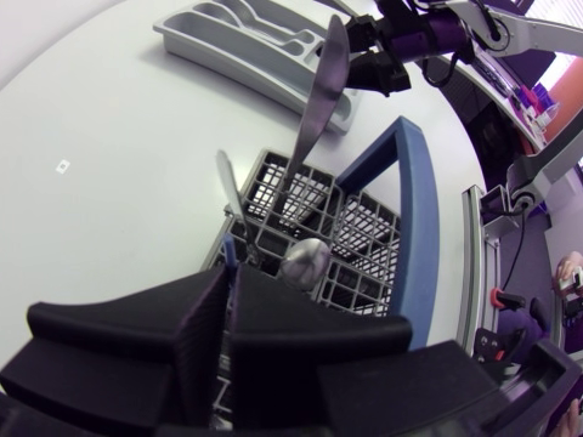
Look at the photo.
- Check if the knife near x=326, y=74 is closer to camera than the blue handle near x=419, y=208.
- No
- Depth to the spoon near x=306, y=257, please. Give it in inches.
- 6.3 in
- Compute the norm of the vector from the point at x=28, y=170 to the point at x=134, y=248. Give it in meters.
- 0.191 m
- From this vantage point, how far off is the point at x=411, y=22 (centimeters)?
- 23.3 cm
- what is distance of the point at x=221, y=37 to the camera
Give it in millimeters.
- 391 mm
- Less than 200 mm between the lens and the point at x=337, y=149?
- No
